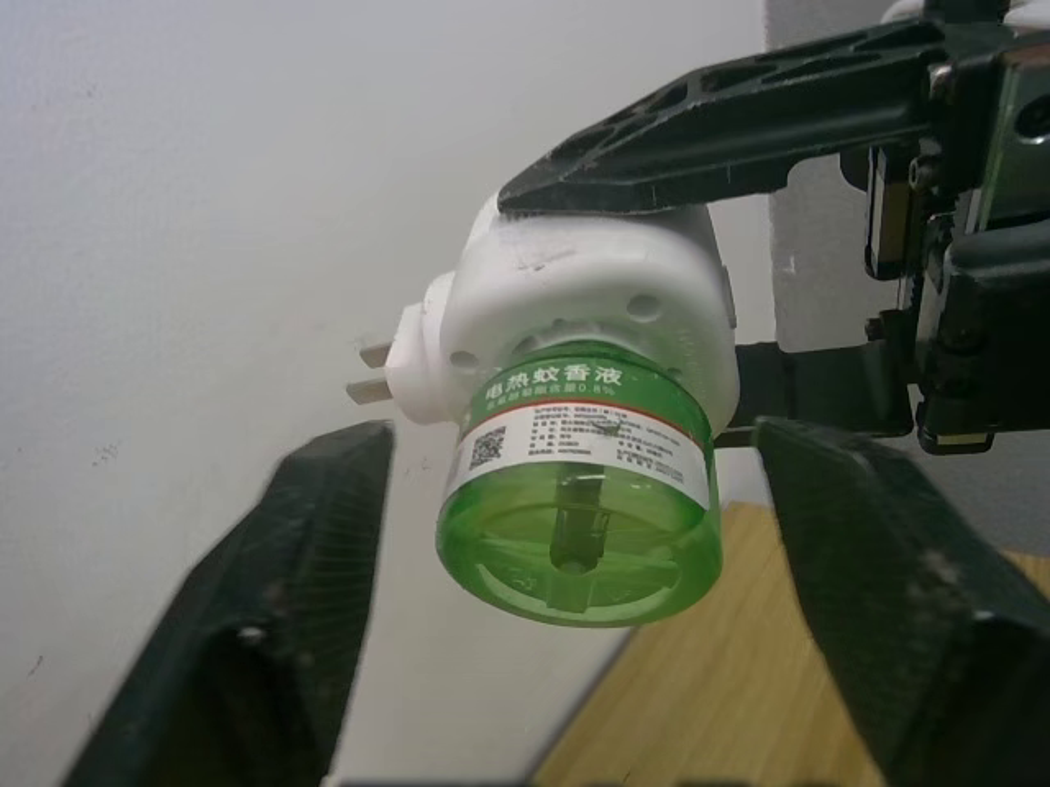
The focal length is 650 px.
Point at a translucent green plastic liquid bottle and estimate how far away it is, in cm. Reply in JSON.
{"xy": [581, 509], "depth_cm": 8.5}
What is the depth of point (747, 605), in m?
0.441
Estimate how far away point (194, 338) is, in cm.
23.7
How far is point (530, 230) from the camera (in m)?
0.104
